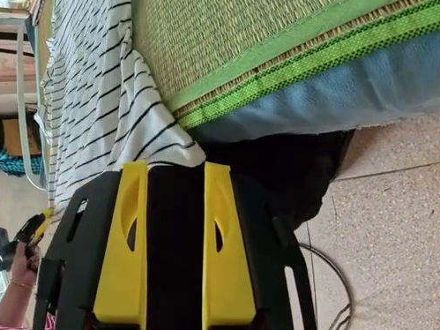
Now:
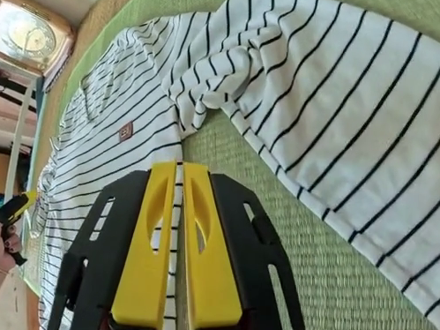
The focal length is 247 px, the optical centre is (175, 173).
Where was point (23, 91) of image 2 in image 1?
[15, 37]
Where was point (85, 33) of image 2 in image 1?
out of view
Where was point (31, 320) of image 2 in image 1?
hidden
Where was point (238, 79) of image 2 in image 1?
out of view
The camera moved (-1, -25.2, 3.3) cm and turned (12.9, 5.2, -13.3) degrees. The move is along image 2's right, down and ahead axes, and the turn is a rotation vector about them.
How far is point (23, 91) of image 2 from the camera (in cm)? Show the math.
Match in image 1: (15, 37)
Lens distortion: too large to triangulate
Depth by eye ≈ 109.6 cm
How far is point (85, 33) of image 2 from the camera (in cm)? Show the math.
Match in image 1: out of view, so can't triangulate
Depth by eye ≈ 71.2 cm
